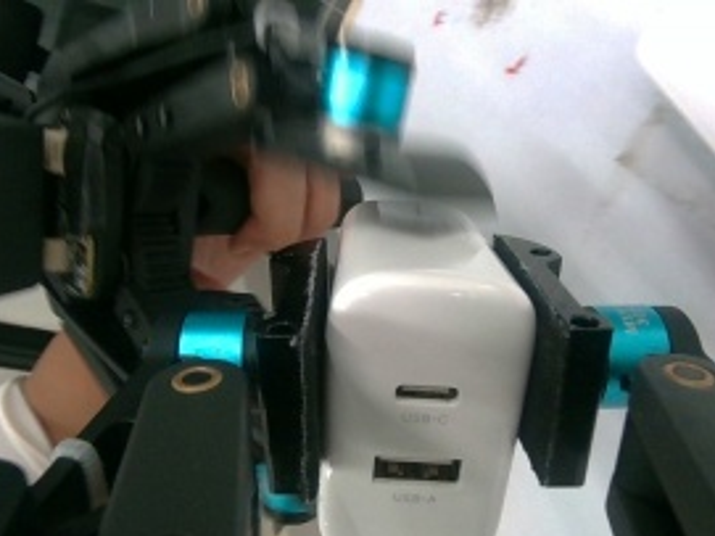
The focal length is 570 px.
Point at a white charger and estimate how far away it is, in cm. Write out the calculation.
Location: (431, 312)
Edges: (328, 371), (521, 401)
Apparent span = √((521 − 328)² + (401 − 371)²) = 195 px
True span ≈ 3.2 cm
Depth = focal length × true span / apparent span = 570 × 3.2 / 195 = 9.4 cm
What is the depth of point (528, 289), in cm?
9.8
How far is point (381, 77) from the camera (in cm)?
9.7
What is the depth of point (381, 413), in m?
0.095
